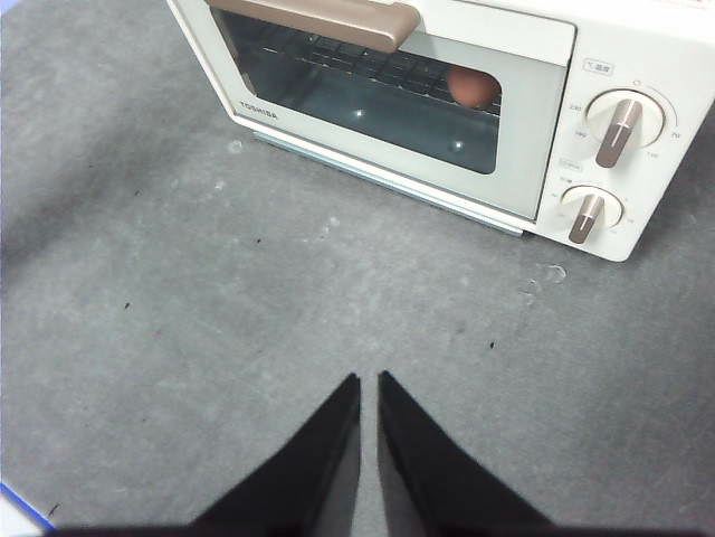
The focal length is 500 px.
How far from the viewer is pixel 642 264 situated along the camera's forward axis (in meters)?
0.38

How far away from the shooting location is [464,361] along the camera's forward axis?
36.2 centimetres

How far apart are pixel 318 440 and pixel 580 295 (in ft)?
1.08

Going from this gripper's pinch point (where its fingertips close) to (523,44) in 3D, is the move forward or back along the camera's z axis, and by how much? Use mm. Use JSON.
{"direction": "forward", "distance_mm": 124}

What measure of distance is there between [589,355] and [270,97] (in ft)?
1.07

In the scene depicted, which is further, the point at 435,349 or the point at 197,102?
the point at 197,102

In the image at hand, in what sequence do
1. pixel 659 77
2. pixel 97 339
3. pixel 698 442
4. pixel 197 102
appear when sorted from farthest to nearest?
1. pixel 197 102
2. pixel 97 339
3. pixel 698 442
4. pixel 659 77

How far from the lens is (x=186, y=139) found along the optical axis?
1.699 ft

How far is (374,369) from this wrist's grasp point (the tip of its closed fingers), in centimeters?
25.1

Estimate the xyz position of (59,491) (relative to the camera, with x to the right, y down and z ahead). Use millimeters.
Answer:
(-220, 161, 362)

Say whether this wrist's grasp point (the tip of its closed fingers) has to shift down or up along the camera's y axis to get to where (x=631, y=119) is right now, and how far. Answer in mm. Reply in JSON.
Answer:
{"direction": "up", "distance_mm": 99}

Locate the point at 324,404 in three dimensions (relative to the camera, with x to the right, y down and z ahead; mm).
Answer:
(-8, 28, 101)

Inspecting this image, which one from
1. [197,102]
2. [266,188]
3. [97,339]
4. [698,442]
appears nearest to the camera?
[698,442]

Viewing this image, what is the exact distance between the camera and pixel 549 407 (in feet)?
1.11

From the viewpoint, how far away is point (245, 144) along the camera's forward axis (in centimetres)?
50.1

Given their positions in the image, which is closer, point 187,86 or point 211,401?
point 211,401

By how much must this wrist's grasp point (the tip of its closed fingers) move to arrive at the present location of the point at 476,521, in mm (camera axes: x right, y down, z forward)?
(13, 3, -57)

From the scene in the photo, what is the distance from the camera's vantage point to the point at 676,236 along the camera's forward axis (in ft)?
1.26

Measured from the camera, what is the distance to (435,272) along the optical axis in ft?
1.31

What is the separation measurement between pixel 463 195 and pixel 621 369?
16.5cm

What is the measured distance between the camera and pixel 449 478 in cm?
7.6

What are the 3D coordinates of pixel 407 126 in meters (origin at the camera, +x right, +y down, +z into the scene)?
(0.036, -0.122, 0.441)

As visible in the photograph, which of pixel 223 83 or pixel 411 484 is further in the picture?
pixel 223 83

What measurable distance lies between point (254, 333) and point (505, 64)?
264 millimetres

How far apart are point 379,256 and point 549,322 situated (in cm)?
14.0

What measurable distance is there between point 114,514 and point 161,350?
118 mm

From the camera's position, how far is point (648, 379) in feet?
1.10
